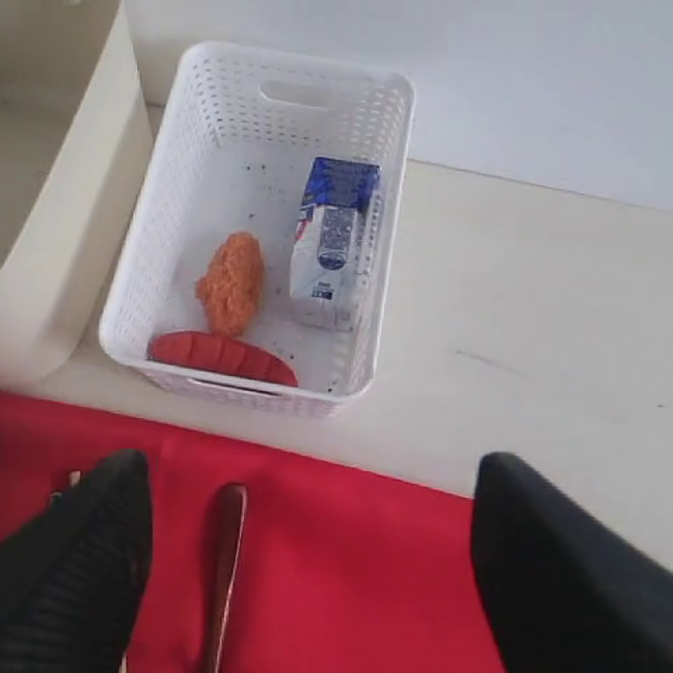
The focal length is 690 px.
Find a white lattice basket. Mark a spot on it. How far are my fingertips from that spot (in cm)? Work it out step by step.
Where the fingertips would meet: at (318, 503), depth ≈ 12.0 cm
White lattice basket: at (251, 115), depth ≈ 48.1 cm
Ahead = object depth - fingertip depth = 48.1 - 12.0 = 36.1 cm
Right of the fingertips ≈ -4.2 cm
Down from the fingertips ≈ -16.8 cm
Total distance = √(ahead² + right² + down²) = √(36.1² + (-4.2)² + (-16.8)²) = 40.0 cm
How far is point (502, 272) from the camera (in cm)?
47.4
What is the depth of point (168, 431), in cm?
41.9
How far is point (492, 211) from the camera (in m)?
0.491
